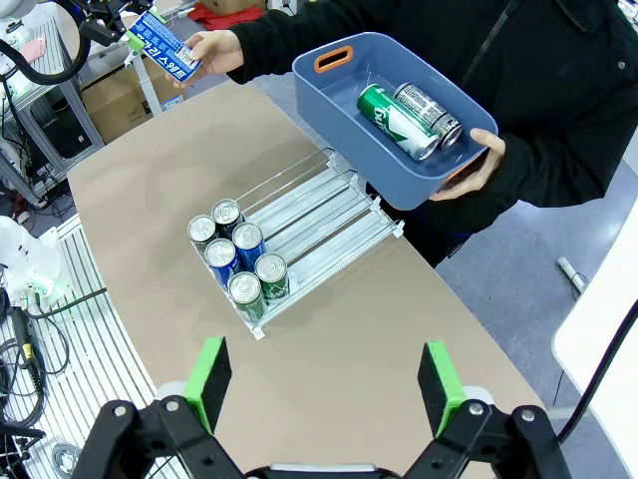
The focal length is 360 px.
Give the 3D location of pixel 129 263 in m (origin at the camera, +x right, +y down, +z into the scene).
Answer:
(-0.412, 0.032, 0.713)

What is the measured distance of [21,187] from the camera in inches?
59.14

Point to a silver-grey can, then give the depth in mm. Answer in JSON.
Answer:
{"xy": [429, 107], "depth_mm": 489}

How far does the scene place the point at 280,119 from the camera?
89.9 cm

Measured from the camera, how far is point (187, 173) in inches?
32.09

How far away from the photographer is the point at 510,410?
603 millimetres

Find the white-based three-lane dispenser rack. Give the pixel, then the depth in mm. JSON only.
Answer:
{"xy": [309, 206], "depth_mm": 782}

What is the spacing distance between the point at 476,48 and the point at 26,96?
1.779m

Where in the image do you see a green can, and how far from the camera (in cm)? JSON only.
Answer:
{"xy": [393, 120], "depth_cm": 49.4}

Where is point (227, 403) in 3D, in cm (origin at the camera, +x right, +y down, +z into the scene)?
(-16.4, 28.3, 60.5)

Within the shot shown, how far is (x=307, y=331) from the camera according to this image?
668 millimetres

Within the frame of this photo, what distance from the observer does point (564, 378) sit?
4.888 feet

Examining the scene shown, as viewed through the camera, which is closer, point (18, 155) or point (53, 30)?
point (53, 30)

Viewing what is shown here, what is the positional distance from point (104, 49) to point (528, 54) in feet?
7.572

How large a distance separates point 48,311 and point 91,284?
0.515 ft

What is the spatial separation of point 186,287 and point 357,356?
365mm

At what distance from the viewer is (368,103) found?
0.509 metres

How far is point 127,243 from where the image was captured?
73.2 cm

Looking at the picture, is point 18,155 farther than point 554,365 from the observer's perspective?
Yes

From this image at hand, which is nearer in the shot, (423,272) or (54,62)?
(423,272)
